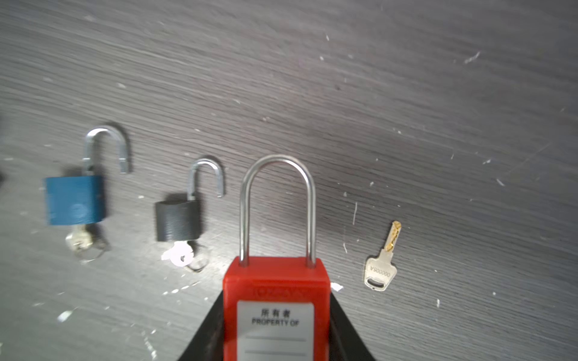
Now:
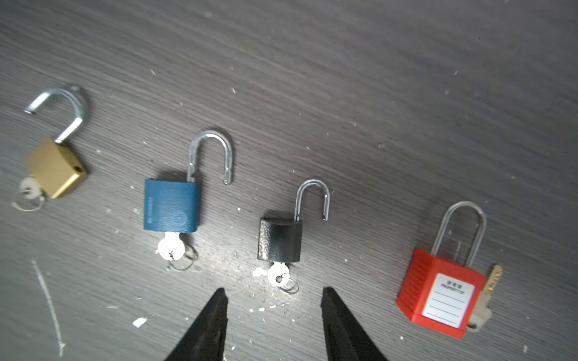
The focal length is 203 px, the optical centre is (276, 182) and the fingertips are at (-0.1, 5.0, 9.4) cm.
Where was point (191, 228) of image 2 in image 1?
[93, 218]
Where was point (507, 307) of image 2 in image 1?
[413, 262]
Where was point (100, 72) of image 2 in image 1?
[1, 85]
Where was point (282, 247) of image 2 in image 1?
[177, 227]
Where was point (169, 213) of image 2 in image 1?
[68, 206]
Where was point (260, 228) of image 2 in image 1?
[158, 212]
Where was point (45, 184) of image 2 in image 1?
out of view
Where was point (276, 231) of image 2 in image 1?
[169, 212]
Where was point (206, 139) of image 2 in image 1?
[100, 134]
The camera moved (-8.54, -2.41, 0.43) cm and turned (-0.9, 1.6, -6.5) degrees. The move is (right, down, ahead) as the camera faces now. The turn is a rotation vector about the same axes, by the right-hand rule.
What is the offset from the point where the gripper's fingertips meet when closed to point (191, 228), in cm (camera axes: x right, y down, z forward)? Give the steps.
Same point in image 1: (93, 218)
Lens distortion: small
Without the rotation = (93, 218) rotated by (0.9, -1.6, 6.5) degrees = (80, 194)
Disparity in x = 80 - 191 = -111 px
Pixels from centre = 80 - 276 = -196 px
Depth = (focal length * move right - pixels from centre * move ahead) / disparity = (203 * (-8.54) - (-196) * 0.43) / (-111) = (-1733.62 - (-84.28)) / (-111) = -1649.34 / (-111) = 14.9 cm
Right of the camera: about -6.2 cm
Down from the camera: about 3.1 cm
From the fingertips = (right, down, depth) - fingertips = (-6.2, 3.1, 14.9) - (-0.1, 5.0, 9.4) = (-6.1, -1.9, 5.5) cm
Would the fingertips close on that exact spot? no
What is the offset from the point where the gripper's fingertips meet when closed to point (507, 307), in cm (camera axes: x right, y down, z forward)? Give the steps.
Same point in image 1: (413, 262)
Lens distortion: small
Without the rotation = (413, 262) rotated by (0.9, -1.6, 6.5) degrees = (395, 271)
Disparity in x = 395 - 507 = -112 px
Pixels from centre = 395 - 276 = 119 px
Depth = (focal length * move right - pixels from centre * move ahead) / disparity = (203 * (-8.54) - 119 * 0.43) / (-112) = (-1733.62 - 51.17) / (-112) = -1784.79 / (-112) = 15.9 cm
Right of the camera: about 18.2 cm
Down from the camera: about 9.1 cm
From the fingertips = (right, down, depth) - fingertips = (18.2, 9.1, 15.9) - (-0.1, 5.0, 9.4) = (18.3, 4.1, 6.5) cm
Would the fingertips close on that exact spot? no
